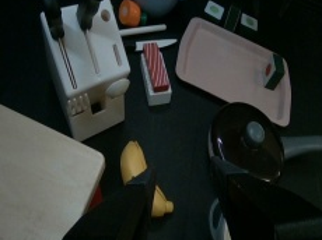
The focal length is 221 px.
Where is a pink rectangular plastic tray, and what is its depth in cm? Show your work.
Position in the image: (231, 73)
Edge pixels: (180, 44), (290, 95)
Size in pixels = √((290 - 180)² + (95 - 44)²) = 121 px
Physical size ≈ 22.8 cm
Distance from the camera = focal length · physical size / size in pixels = 221 · 22.8 / 121 = 41.6 cm
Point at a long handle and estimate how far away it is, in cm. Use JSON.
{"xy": [307, 146], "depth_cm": 34.4}
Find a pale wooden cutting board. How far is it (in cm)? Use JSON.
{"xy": [36, 187], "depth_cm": 18.2}
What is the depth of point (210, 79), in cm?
41.4
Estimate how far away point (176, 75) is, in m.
0.40
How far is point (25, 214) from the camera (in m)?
0.17
